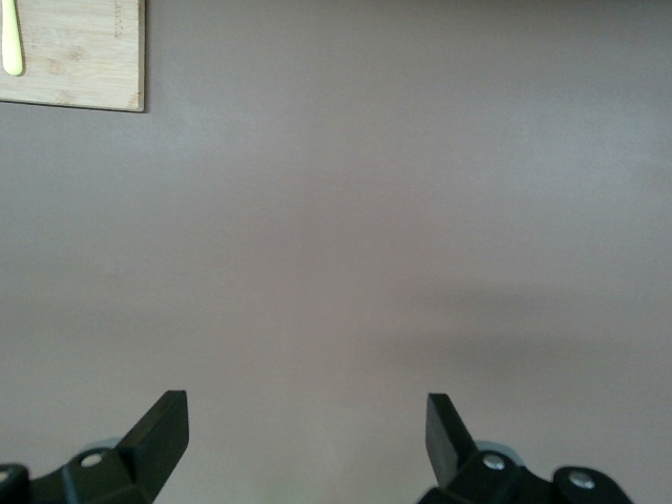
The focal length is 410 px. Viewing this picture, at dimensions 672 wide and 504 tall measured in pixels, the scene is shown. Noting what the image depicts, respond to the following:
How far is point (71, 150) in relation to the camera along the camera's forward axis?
558 mm

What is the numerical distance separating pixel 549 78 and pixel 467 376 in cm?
44.0

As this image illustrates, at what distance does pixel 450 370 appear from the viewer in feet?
2.025

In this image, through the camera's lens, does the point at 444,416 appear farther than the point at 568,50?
No

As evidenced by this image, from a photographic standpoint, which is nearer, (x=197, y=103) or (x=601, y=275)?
(x=197, y=103)

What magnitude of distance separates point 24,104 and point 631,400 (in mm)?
986

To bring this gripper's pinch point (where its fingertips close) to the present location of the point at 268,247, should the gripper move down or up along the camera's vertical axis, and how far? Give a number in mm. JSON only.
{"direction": "up", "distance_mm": 69}

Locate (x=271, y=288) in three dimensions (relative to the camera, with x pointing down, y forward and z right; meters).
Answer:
(0.050, 0.594, -0.098)

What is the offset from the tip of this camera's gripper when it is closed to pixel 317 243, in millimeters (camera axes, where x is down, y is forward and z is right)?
(-75, 419, -19)

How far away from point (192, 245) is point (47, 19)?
1.103 feet

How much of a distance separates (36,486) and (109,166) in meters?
0.550

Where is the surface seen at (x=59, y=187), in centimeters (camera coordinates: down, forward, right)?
(-9.3, 56.7, -39.4)

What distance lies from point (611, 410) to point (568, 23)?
1.875ft

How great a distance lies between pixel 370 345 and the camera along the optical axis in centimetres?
61.0

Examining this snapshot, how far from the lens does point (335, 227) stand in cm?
57.9

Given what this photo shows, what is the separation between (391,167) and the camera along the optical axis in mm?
564

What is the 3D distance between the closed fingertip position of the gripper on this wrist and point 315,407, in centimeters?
49.7

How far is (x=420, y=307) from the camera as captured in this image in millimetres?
600

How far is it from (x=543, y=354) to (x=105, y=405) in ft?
2.225

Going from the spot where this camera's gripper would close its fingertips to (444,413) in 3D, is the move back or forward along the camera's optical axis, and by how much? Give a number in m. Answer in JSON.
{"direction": "back", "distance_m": 0.035}

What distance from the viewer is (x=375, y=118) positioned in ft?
1.812

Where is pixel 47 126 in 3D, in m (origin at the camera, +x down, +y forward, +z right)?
(-0.175, 0.552, -0.399)

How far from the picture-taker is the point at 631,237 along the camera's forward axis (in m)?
0.583

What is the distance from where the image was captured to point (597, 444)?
0.640 m

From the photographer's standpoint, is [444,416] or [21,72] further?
[21,72]
